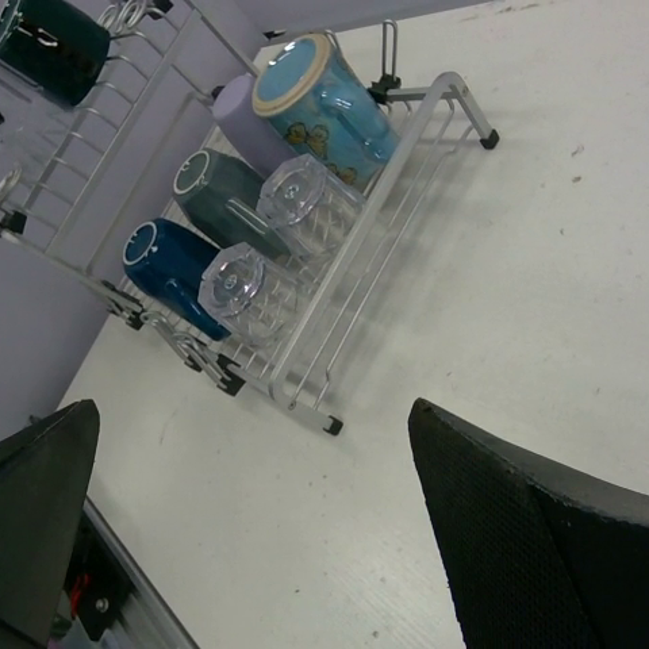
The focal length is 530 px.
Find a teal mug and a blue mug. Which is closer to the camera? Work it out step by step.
Teal mug: at (45, 39), depth: about 47.9 cm
Blue mug: at (308, 93), depth: about 42.3 cm
Depths: 42.3 < 47.9
Closer to the camera: blue mug
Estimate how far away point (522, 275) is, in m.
0.41
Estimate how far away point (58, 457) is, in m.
0.12
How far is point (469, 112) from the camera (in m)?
0.45
